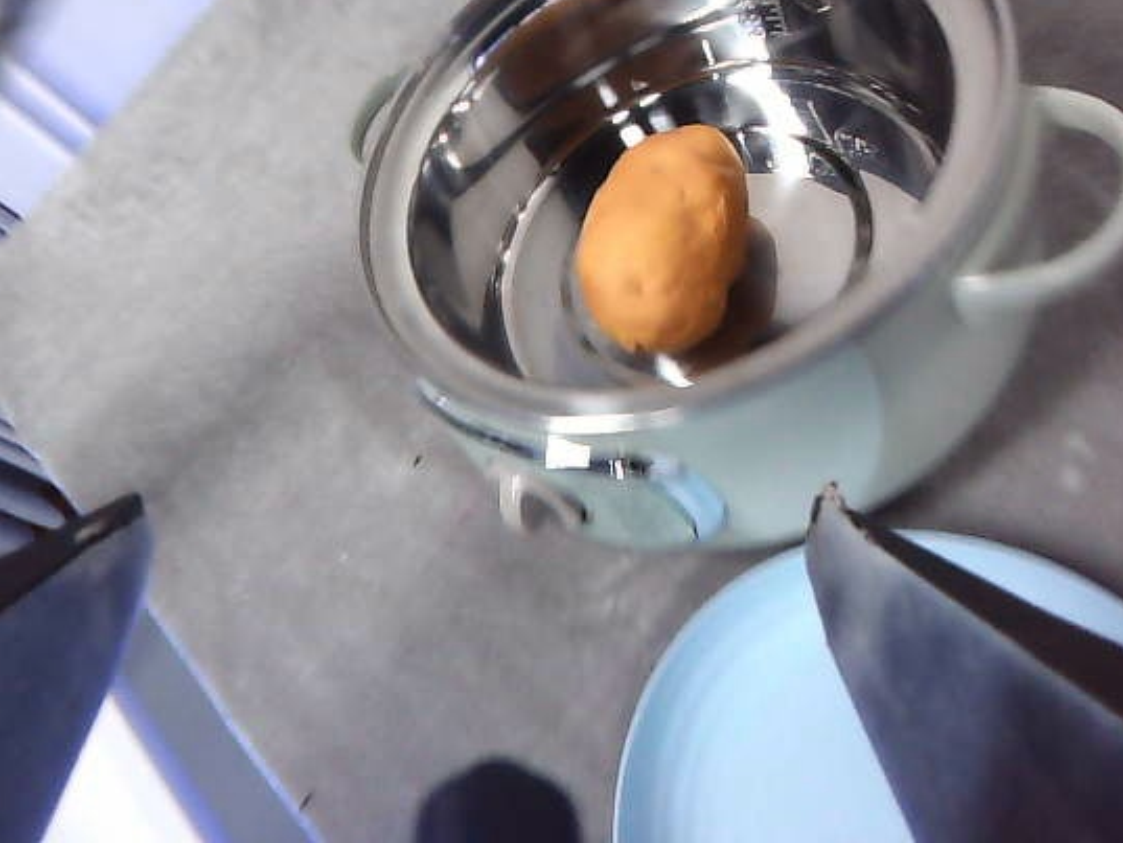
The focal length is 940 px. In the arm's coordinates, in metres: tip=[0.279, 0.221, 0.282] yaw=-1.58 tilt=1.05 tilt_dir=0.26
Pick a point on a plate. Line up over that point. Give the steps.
Plate: pixel (801, 720)
Going straight down, the gripper lands at: (789, 817)
Gap right in the picture ~ 0.010 m
Gap up in the picture ~ 0.030 m
Picture right, in the arm's axes = (cos(yaw), sin(yaw)) = (cos(-1.58), sin(-1.58)) = (-0.009, -1.000)
Picture up, in the arm's axes = (-sin(yaw), cos(yaw)) = (1.000, -0.009)
Move = gap right * picture right + gap up * picture up = 0.010 * (-0.009, -1.000) + 0.030 * (1.000, -0.009) = (0.030, -0.010) m
New position = tip + move = (0.279, 0.221) + (0.030, -0.010) = (0.309, 0.211) m
Distance to move = sqrt(0.030**2 + (-0.010)**2) = 0.032 m
Lined up before the move (within 0.02 m)? 0.032 >= 0.02, so no
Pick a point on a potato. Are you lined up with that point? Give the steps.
Potato: pixel (661, 237)
Going straight down, the gripper lands at: (789, 817)
Gap right in the picture ~ 0.003 m
Gap up in the picture ~ 0.174 m
Picture right, in the arm's axes = (cos(yaw), sin(yaw)) = (cos(-1.58), sin(-1.58)) = (-0.009, -1.000)
Picture up, in the arm's axes = (-sin(yaw), cos(yaw)) = (1.000, -0.009)
Move = gap right * picture right + gap up * picture up = 0.003 * (-0.009, -1.000) + 0.174 * (1.000, -0.009) = (0.174, -0.005) m
New position = tip + move = (0.279, 0.221) + (0.174, -0.005) = (0.453, 0.216) m
Distance to move = sqrt(0.174**2 + (-0.005)**2) = 0.174 m
Lined up (within 0.02 m)? 0.174 >= 0.02, so no
